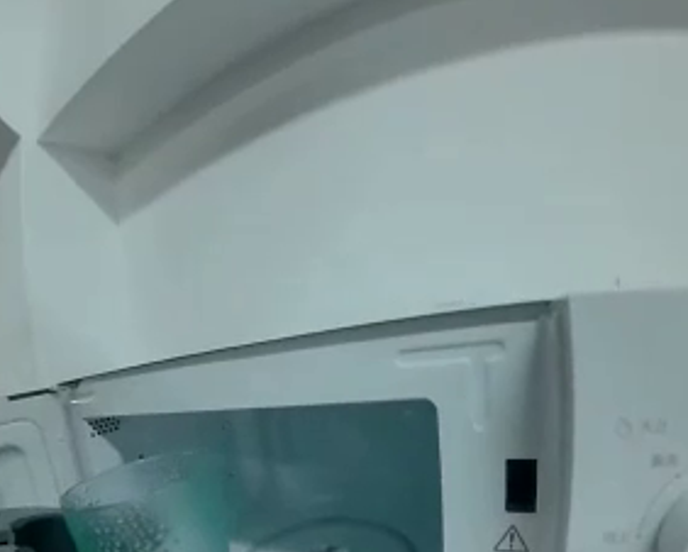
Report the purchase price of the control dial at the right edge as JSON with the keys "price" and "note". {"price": null, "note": "The price can't be told from the photo."}
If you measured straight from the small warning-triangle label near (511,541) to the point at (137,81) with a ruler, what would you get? ~73.3 centimetres.
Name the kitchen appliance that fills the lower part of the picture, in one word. Microwave
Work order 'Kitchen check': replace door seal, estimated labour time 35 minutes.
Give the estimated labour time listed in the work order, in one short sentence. The estimated labour time is 35 minutes.
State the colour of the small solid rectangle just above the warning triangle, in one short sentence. The small rectangle is black.
